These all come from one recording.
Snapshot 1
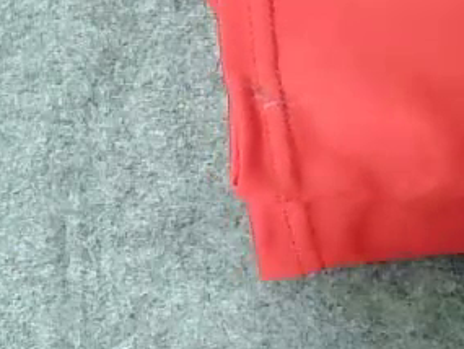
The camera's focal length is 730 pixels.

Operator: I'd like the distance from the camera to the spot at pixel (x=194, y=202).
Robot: 24.3 centimetres
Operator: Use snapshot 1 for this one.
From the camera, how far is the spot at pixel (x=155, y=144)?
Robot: 25.1 centimetres
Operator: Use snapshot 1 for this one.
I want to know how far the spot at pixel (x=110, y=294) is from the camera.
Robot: 23.8 centimetres
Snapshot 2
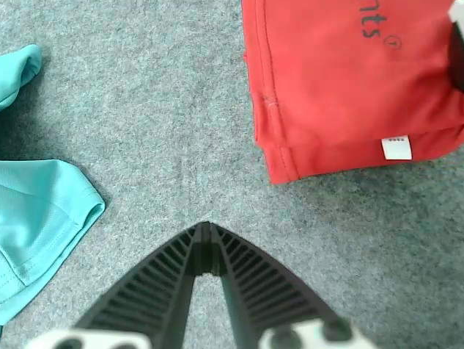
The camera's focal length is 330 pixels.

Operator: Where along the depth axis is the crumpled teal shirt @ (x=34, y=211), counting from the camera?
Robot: 25.6 centimetres
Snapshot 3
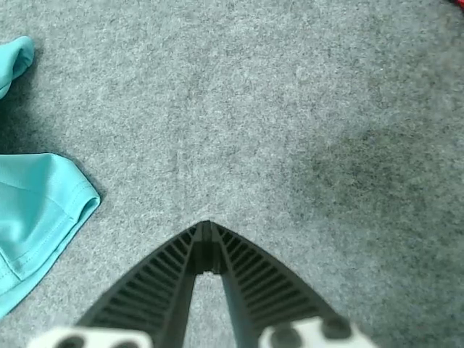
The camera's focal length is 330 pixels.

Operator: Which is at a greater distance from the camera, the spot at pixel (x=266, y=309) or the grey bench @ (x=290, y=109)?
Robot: the grey bench @ (x=290, y=109)
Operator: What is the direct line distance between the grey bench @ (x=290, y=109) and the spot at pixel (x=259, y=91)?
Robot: 2.7 centimetres
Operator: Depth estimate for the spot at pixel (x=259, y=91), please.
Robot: 23.9 centimetres
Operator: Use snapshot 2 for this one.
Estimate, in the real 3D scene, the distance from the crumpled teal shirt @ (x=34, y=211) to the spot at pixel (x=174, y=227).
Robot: 11.1 centimetres
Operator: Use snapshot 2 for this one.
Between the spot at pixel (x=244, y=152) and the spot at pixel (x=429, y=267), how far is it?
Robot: 13.9 centimetres
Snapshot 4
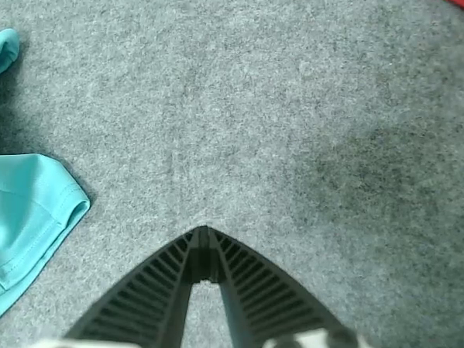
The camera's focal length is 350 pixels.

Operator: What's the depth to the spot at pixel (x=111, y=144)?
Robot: 25.8 centimetres
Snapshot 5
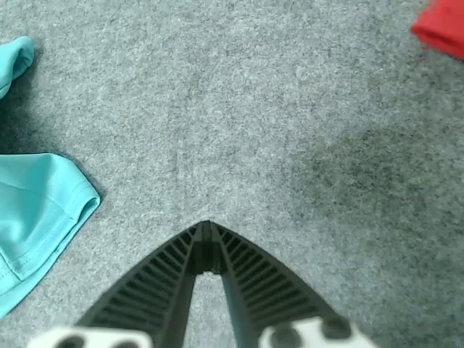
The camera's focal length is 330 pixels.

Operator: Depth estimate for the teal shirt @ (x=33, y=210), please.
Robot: 25.4 centimetres
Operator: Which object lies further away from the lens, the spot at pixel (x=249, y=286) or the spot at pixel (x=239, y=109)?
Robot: the spot at pixel (x=239, y=109)
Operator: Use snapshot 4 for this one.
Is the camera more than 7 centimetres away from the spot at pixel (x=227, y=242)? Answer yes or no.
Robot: yes
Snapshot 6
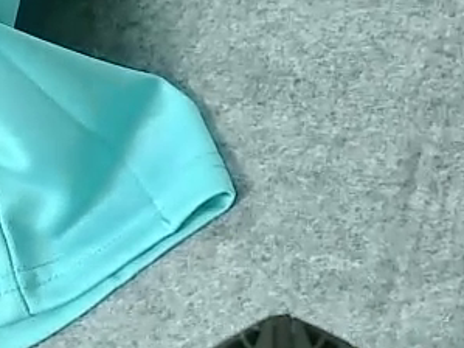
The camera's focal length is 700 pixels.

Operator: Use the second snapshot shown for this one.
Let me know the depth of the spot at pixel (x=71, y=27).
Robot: 30.0 centimetres
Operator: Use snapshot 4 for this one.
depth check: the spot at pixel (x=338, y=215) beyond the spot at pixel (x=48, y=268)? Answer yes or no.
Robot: no
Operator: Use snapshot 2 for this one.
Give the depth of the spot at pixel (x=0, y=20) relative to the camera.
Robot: 32.1 centimetres
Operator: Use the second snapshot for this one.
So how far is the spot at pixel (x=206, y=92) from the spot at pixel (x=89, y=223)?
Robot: 13.7 centimetres
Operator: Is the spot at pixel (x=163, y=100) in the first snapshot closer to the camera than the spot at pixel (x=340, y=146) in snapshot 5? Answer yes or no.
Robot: no
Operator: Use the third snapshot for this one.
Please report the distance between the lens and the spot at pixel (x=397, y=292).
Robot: 20.0 centimetres
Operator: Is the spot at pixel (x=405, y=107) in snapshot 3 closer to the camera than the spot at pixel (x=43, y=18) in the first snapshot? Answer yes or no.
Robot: yes
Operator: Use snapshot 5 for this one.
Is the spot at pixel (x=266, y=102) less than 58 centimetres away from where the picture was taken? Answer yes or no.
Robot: yes
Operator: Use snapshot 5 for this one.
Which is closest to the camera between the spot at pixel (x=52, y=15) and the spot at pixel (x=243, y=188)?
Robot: the spot at pixel (x=243, y=188)
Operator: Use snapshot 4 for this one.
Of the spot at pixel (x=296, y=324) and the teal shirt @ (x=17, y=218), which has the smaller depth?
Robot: the spot at pixel (x=296, y=324)
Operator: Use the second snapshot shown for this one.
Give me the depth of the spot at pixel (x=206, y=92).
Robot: 25.6 centimetres
